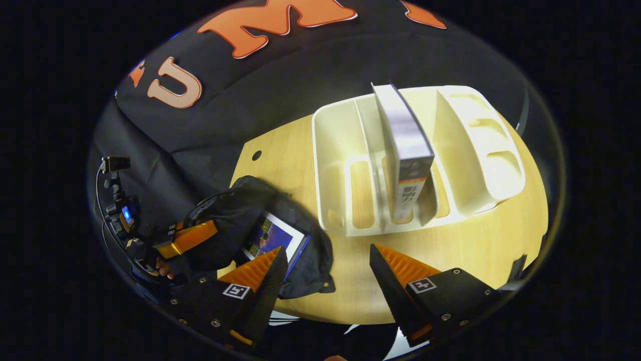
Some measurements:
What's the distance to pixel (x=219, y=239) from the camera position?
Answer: 254 millimetres
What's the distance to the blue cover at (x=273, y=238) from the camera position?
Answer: 350 millimetres
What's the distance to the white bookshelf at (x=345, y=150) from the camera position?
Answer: 373 millimetres
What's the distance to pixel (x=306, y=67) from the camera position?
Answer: 360 millimetres
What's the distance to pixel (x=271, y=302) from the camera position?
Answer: 80 millimetres
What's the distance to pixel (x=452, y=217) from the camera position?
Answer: 230 millimetres
